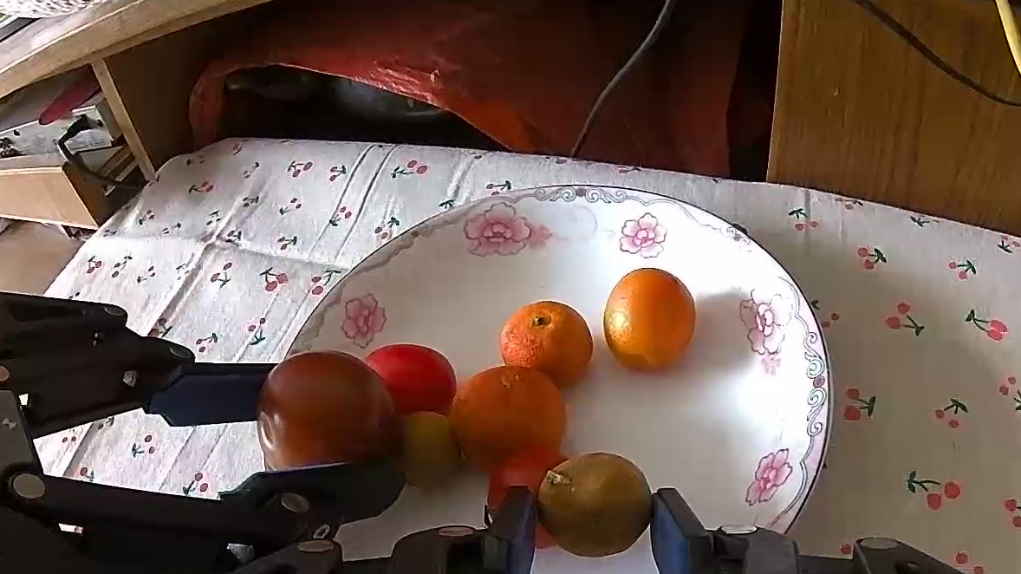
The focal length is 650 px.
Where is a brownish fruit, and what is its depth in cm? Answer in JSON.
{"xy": [594, 504], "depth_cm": 14.1}
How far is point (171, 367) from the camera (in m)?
0.151
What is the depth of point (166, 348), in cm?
15.3
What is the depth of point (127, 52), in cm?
31.0
